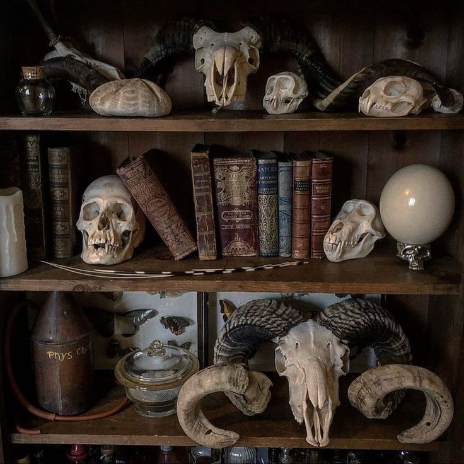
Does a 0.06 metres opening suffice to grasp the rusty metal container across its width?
no
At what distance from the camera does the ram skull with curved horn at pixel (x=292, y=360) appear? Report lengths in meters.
about 1.57 metres
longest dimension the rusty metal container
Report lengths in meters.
about 0.24 metres
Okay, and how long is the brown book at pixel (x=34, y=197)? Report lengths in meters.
about 0.24 metres
